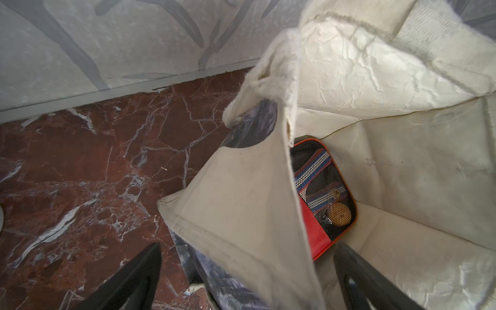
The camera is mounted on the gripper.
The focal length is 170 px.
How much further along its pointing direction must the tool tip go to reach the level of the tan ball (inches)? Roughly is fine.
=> 7 inches
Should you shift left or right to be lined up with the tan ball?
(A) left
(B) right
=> (B)
